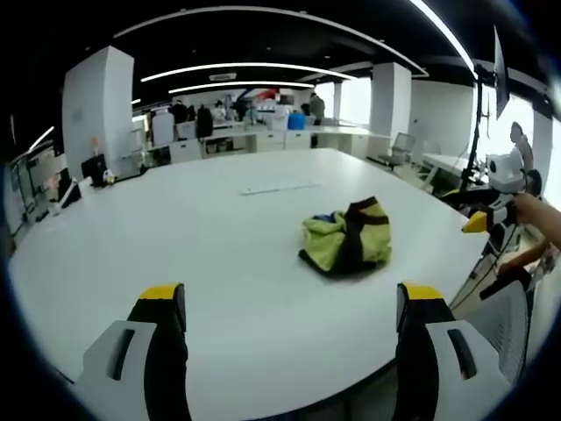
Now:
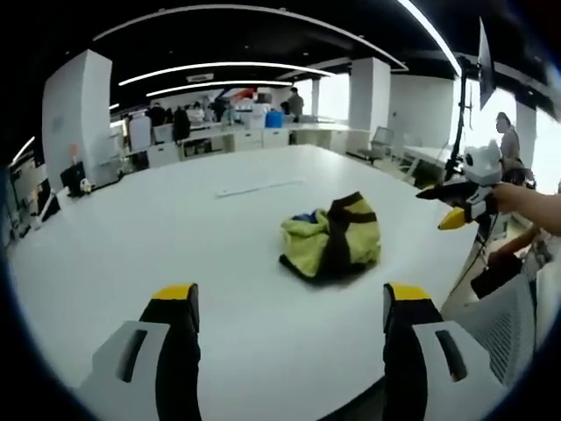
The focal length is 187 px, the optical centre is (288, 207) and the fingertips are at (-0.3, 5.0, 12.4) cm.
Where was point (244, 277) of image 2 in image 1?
[266, 269]
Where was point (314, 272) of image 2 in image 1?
[329, 267]
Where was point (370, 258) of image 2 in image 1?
[380, 258]
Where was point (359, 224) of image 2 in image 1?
[373, 226]
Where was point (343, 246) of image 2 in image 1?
[357, 245]
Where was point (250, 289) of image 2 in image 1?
[270, 280]
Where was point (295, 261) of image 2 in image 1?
[314, 256]
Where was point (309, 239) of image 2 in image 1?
[327, 236]
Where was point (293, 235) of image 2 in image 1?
[312, 233]
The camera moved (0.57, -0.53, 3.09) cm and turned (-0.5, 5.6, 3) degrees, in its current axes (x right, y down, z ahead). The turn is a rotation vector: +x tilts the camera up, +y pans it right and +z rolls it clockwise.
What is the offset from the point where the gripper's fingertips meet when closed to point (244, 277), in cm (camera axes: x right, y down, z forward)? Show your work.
In image 1: (266, 269)
Lens distortion: small
Without the rotation = (266, 269) rotated by (0.5, -5.6, -3) degrees = (251, 270)
Parallax in x = 251 − 244 = 7 px, too small to triangulate
Depth ≈ 29.1 cm
Right of the camera ≈ -7.3 cm
Down from the camera ≈ 11.7 cm
Offset = (right, down, depth) − fingertips = (-7.3, 11.7, 29.1) − (-0.3, 5.0, 12.4) = (-7.0, 6.7, 16.7) cm
Would closing now pinch that exact spot? no
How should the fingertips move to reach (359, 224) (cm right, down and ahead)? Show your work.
In image 1: (373, 226)
Lens distortion: small
Without the rotation = (373, 226) rotated by (0.5, -5.6, -3) degrees = (353, 220)
Parallax in x = 353 − 359 = -6 px, too small to triangulate
Depth ≈ 31.3 cm
Right of the camera ≈ 12.6 cm
Down from the camera ≈ 3.0 cm
Offset = (right, down, depth) − fingertips = (12.6, 3.0, 31.3) − (-0.3, 5.0, 12.4) = (12.9, -2.0, 18.9) cm
Would closing now pinch that exact spot? no
